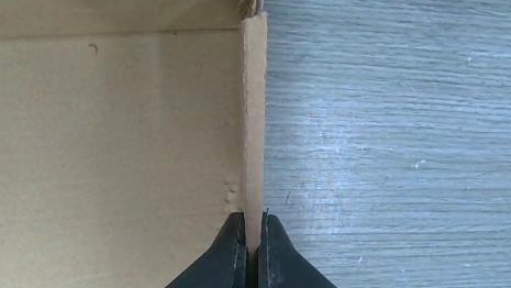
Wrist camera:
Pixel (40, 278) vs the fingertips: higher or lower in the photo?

Lower

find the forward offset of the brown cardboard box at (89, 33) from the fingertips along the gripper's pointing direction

47 millimeters

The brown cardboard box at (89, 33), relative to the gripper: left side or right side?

Left

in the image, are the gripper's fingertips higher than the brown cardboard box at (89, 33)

No

